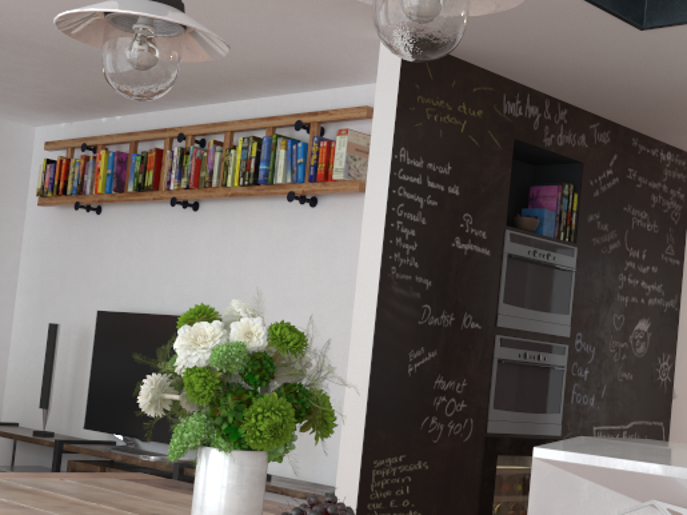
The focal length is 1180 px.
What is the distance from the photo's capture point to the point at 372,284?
5.04m

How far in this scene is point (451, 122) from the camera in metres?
5.32

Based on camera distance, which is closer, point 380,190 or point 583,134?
point 380,190

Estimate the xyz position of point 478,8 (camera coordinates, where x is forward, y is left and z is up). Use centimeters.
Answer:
(219, -25, 46)

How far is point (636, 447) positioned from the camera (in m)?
3.93

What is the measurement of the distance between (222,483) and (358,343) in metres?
2.90

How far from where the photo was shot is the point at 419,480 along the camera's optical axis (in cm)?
518

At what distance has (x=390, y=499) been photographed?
16.6 feet

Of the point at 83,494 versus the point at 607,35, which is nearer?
the point at 83,494

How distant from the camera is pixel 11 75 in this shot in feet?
22.4

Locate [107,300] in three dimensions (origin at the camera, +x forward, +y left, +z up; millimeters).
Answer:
(7478, 1442, -272)

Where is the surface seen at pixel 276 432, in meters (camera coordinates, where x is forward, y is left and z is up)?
(2.13, 0.12, -0.31)

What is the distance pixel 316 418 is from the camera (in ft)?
7.38

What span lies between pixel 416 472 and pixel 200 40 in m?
2.89

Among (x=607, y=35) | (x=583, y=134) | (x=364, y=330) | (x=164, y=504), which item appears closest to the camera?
(x=164, y=504)

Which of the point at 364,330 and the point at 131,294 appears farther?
the point at 131,294

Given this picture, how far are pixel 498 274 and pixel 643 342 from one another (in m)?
1.34

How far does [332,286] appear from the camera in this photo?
602 cm

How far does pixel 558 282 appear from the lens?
5.87m

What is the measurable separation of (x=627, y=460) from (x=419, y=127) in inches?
82.1

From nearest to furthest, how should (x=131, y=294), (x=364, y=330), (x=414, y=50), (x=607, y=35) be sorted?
(x=414, y=50) < (x=607, y=35) < (x=364, y=330) < (x=131, y=294)

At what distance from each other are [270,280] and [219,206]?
2.15 feet

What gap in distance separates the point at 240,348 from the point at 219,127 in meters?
4.60
